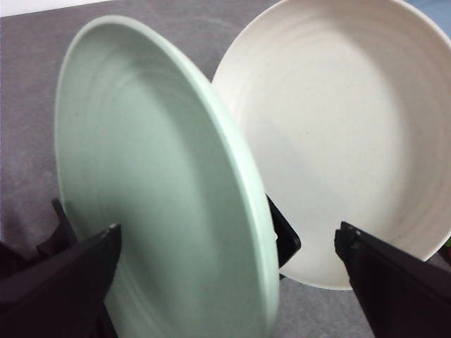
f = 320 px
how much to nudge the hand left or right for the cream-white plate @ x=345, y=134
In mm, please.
right 82 mm

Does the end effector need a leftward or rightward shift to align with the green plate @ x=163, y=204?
left

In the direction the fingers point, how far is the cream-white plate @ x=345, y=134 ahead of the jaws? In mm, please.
109 mm

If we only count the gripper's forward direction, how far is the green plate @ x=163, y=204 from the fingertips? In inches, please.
1.6 in

